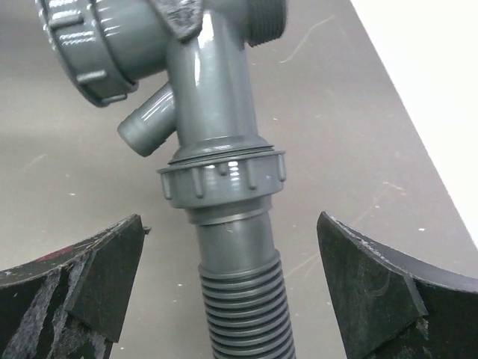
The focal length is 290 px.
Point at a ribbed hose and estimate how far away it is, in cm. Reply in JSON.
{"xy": [246, 302], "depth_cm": 13.7}
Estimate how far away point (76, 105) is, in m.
0.33
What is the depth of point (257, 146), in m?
0.14
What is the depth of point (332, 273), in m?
0.13
